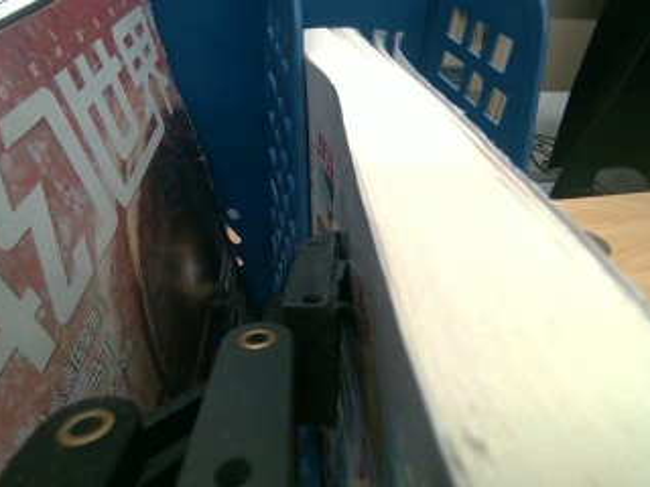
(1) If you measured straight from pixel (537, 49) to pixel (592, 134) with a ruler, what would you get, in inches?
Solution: 60.2 in
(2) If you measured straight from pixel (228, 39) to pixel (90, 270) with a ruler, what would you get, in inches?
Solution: 5.1 in
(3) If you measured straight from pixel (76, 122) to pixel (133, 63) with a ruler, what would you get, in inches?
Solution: 2.0 in
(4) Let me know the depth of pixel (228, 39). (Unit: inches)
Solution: 7.7 in
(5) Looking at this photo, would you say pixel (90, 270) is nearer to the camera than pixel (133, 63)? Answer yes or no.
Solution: yes
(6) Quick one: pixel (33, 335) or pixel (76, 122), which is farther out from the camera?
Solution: pixel (76, 122)
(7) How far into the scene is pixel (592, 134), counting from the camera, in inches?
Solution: 55.2 in
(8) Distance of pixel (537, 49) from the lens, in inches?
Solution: 5.7 in
